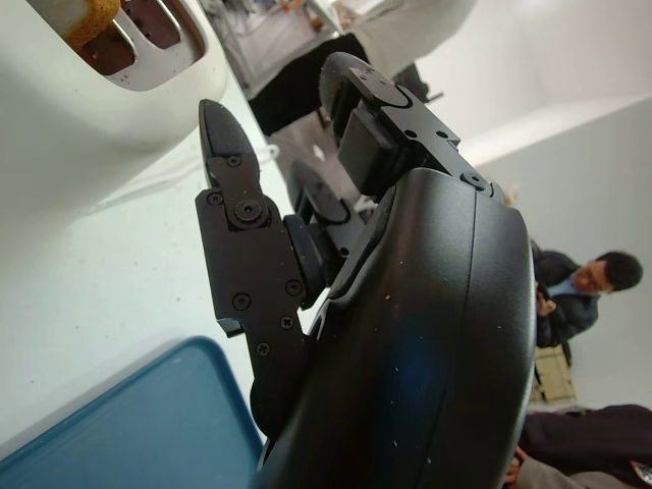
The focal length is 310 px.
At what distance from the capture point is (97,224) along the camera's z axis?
0.234 meters

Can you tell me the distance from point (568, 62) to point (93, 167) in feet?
12.976

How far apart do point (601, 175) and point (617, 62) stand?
954mm

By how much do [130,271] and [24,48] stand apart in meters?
0.204

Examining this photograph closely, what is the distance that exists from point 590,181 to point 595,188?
74mm

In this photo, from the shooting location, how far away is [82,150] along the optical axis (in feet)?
0.296

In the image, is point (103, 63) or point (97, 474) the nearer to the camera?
point (103, 63)

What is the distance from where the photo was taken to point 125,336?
0.226 metres

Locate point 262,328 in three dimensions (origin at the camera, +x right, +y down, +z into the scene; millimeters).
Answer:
(-12, 20, 69)

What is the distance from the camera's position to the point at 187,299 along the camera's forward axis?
0.287 meters

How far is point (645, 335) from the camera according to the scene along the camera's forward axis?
2483mm

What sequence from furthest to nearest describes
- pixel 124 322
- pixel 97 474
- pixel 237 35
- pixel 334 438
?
pixel 237 35 > pixel 124 322 > pixel 97 474 > pixel 334 438

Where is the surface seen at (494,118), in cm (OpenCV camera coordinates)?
(185.5, -124.7, 315.0)

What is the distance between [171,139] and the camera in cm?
11.0

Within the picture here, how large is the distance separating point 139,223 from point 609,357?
364.9 centimetres

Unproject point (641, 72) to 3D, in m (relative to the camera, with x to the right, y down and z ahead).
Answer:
(2.620, -1.338, 2.326)

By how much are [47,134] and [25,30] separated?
0.026 meters

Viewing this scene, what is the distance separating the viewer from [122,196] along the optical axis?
0.262m

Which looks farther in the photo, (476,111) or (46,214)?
(476,111)

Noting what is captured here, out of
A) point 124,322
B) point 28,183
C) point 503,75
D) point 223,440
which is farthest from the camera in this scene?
point 503,75

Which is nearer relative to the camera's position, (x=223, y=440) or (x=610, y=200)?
(x=223, y=440)

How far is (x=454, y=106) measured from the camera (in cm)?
318.7

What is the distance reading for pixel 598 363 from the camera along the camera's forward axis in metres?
2.560
